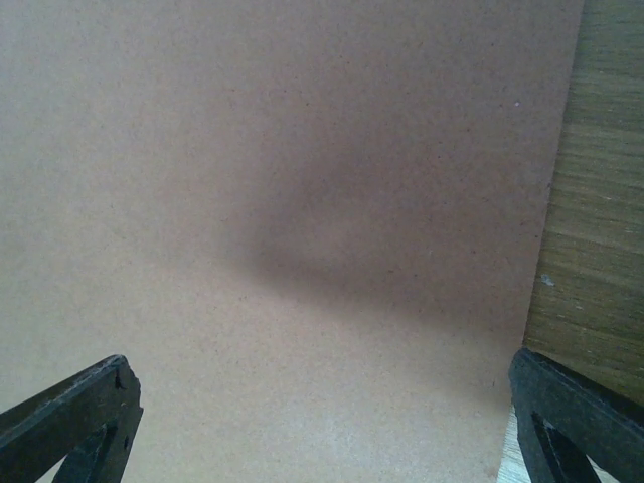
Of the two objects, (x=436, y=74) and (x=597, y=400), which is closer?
(x=597, y=400)

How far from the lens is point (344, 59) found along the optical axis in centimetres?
10.8

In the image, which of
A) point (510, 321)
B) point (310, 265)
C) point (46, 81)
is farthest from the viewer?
point (46, 81)

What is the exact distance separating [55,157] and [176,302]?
85 millimetres

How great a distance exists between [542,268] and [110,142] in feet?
0.494

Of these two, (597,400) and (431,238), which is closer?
(597,400)

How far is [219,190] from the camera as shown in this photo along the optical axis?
12.9 centimetres

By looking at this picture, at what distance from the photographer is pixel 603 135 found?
86 millimetres

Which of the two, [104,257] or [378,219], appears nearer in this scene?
[378,219]

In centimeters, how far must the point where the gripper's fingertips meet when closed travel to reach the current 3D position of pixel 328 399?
2.7

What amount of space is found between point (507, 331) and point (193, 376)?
10.5 cm

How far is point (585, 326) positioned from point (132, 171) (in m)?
0.149

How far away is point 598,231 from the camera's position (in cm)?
8.8

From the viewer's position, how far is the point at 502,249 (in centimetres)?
9.6

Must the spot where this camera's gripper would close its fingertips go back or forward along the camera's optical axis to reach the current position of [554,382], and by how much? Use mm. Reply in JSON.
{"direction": "back", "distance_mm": 19}

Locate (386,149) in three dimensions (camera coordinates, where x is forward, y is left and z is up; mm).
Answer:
(106, -17, 25)

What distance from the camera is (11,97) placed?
171 millimetres

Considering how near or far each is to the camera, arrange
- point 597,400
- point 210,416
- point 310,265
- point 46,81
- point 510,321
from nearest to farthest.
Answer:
point 597,400 < point 510,321 < point 310,265 < point 210,416 < point 46,81

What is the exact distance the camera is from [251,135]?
123 mm

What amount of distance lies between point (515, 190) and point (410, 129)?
30 millimetres

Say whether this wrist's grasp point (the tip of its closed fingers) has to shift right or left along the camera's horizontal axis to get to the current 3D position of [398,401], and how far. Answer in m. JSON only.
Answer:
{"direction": "right", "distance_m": 0.021}

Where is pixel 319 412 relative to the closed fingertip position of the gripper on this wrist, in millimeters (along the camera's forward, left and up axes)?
(25, 2, -19)

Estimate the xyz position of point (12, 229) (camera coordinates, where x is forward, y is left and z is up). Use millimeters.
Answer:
(179, 143, 6)

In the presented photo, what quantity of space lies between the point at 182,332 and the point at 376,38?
114 mm

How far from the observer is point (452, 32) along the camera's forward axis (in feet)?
0.317

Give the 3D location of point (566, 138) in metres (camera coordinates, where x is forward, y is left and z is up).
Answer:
(0.089, -0.055, 0.024)

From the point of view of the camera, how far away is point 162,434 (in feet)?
0.490
